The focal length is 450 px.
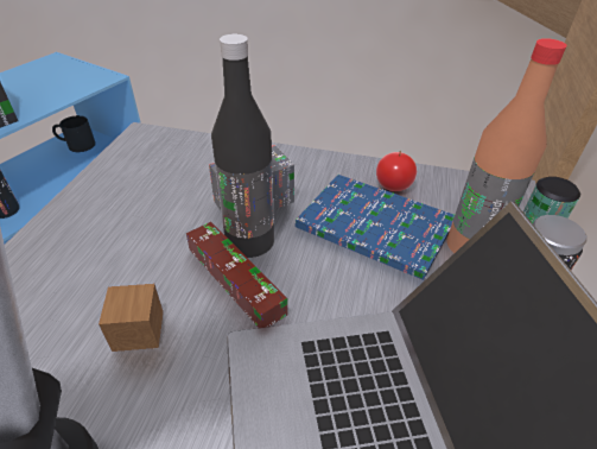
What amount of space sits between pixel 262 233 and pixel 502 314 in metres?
0.331

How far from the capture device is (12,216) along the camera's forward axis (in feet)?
3.718

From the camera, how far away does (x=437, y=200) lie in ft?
2.545

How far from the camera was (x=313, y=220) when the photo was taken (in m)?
0.707

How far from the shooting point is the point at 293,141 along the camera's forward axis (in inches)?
91.61

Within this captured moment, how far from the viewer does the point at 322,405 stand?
0.479m

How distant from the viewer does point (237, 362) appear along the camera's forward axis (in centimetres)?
51.8

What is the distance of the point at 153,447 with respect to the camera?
17.91 inches

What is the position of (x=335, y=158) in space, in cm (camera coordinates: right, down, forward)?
(7.1, -12.7, 86.8)

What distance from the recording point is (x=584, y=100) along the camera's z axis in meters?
1.614

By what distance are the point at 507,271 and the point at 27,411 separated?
44.7cm

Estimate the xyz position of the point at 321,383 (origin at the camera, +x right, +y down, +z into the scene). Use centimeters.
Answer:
(2.6, 17.9, 49.9)

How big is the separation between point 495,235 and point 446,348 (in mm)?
133
